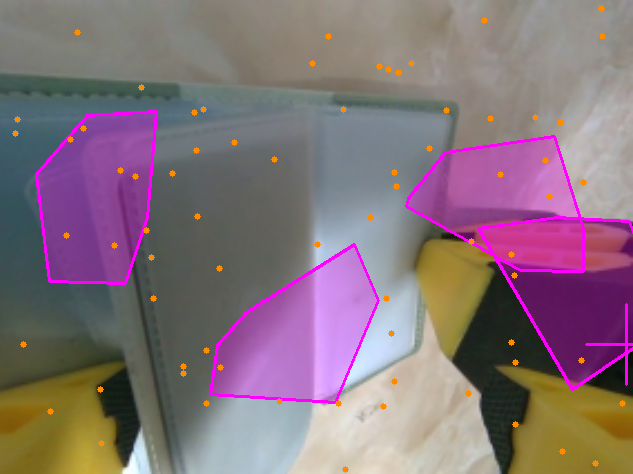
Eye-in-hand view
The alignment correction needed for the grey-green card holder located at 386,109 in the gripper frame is 2.2 cm right and 5.6 cm up.
